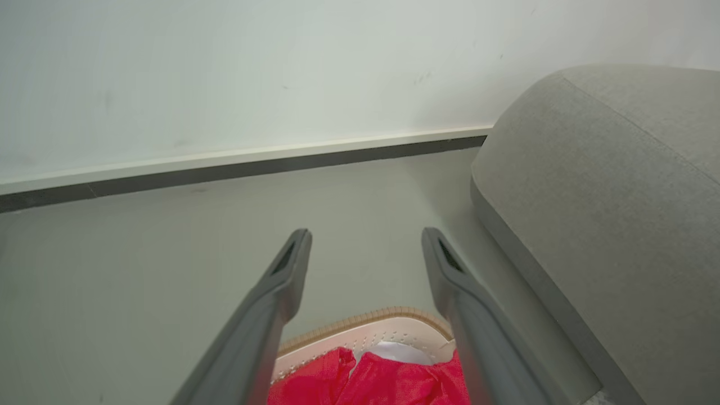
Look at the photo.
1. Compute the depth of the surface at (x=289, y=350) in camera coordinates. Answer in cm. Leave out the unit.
27.1
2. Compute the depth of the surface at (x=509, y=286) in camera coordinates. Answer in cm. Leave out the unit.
51.6
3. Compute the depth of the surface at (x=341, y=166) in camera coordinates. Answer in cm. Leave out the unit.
68.0
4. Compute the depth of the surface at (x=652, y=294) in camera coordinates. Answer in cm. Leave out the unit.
29.5
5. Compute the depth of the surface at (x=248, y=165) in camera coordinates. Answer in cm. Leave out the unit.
59.4
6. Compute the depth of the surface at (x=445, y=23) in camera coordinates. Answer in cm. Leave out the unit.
50.6
